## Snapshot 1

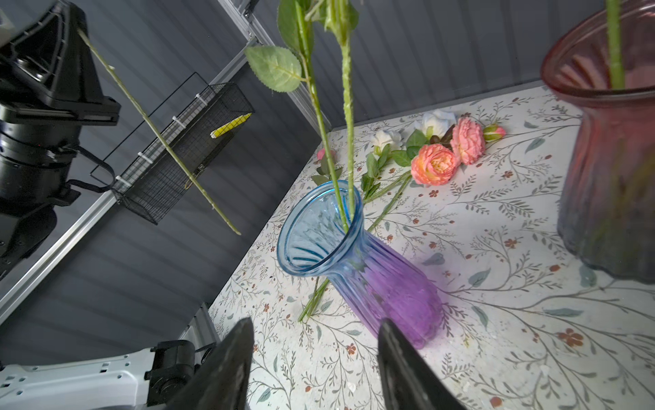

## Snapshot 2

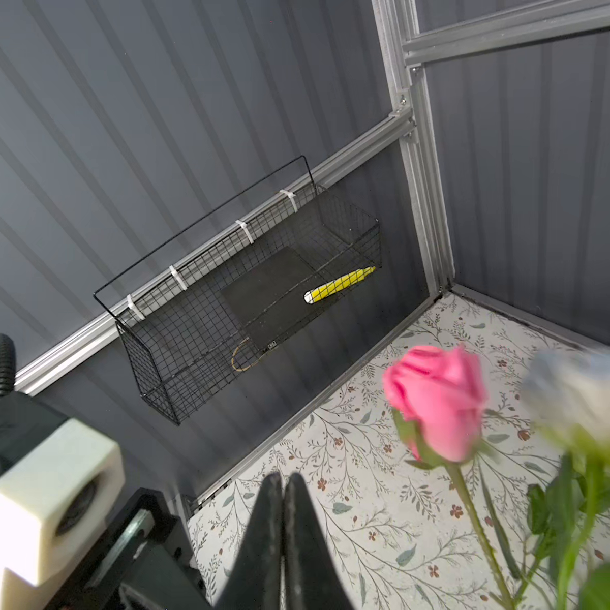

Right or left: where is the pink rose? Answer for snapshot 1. right
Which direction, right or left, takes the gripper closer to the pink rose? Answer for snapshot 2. right
